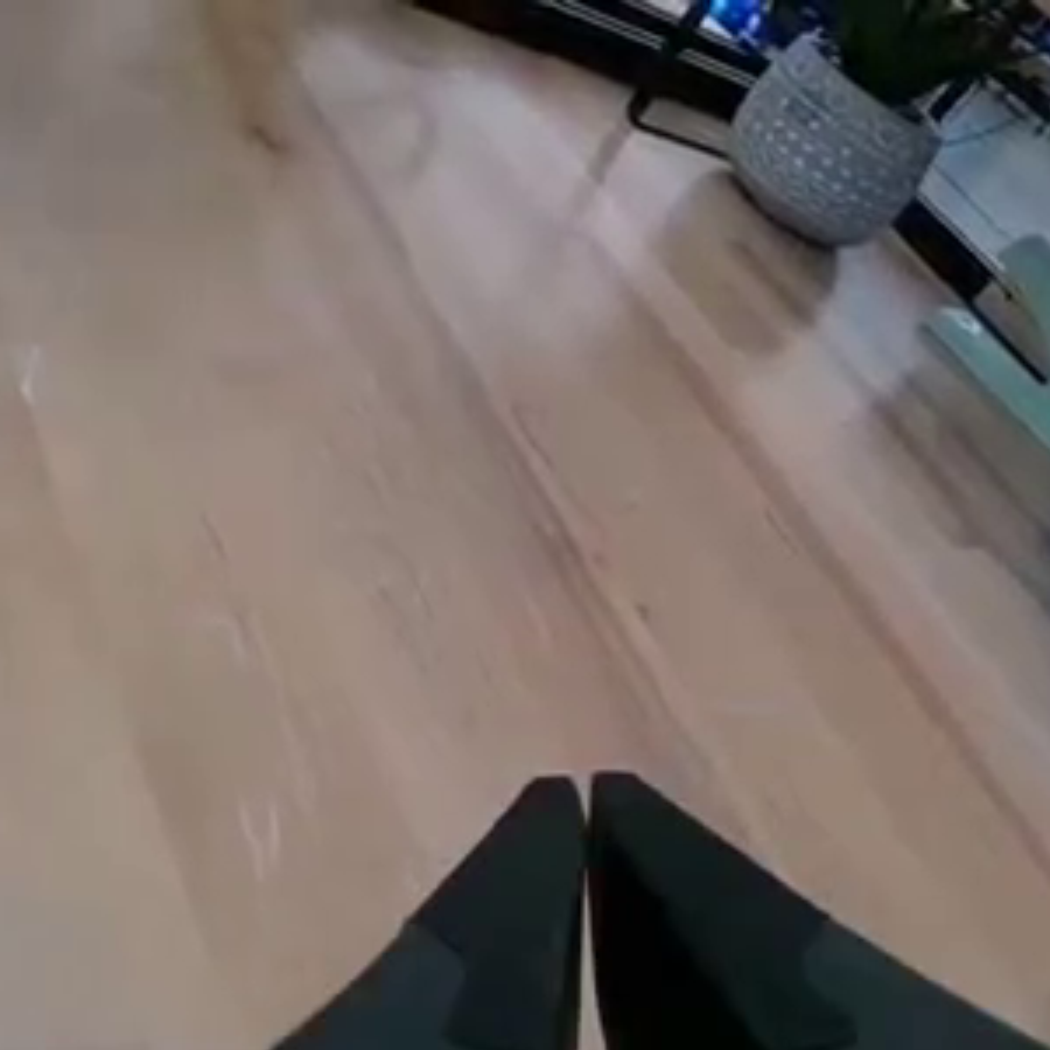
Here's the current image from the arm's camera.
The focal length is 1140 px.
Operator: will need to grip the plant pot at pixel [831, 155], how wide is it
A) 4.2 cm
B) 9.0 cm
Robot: B
